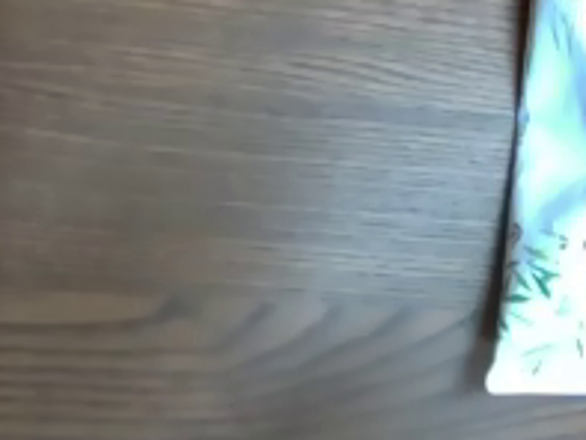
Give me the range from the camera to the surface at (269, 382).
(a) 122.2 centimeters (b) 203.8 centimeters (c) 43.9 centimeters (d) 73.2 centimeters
c
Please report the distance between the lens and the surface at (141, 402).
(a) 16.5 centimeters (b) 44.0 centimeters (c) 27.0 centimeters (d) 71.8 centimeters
b
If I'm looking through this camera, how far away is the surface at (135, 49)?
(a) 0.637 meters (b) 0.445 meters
b
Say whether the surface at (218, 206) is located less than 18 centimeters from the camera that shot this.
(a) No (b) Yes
a
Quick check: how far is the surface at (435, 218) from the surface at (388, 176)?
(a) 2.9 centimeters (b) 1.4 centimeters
a
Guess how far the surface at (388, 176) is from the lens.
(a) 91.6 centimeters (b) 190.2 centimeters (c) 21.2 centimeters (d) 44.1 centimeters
d
